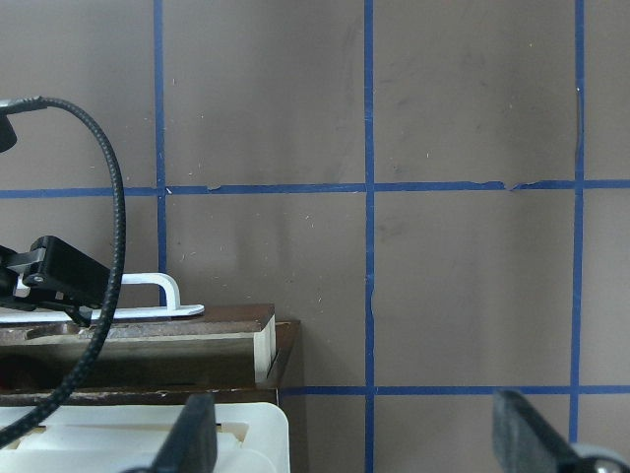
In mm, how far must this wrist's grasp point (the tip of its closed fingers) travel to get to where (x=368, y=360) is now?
392

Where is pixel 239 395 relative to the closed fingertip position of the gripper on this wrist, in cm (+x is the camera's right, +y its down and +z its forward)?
(-6.7, 5.6, 16.9)

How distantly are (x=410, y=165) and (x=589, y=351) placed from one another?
30.1cm

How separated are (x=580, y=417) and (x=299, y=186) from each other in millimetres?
427

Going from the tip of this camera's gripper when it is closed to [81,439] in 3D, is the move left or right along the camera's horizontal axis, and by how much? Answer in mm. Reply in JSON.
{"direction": "left", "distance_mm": 161}

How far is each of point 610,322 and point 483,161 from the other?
0.240m

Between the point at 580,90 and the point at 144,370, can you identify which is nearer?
the point at 144,370

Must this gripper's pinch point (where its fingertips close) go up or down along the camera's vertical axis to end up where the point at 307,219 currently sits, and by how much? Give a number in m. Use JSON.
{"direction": "up", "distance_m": 0.080}

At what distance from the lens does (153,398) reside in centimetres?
33.0

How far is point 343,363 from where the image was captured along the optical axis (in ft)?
1.772

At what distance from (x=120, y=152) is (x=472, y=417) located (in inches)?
20.36

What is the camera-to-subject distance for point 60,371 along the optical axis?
1.361ft

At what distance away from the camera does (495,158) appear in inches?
20.59

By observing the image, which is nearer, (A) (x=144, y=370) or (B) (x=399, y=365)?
(A) (x=144, y=370)

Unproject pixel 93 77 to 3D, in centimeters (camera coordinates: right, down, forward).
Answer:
(-26.0, -18.7, 53.0)

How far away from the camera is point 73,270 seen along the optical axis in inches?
11.89

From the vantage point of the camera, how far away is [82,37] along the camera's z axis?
1.732 ft

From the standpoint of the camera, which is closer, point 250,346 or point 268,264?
point 250,346

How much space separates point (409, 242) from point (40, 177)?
1.442ft

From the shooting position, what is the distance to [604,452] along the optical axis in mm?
535

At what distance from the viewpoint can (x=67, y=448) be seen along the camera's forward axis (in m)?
0.279

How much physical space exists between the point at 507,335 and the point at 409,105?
0.289 m

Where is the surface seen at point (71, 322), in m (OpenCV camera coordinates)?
(-0.219, 0.076, 0.409)

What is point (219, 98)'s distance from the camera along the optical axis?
52.8cm

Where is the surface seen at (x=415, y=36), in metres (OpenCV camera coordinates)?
(0.113, -0.228, 0.518)
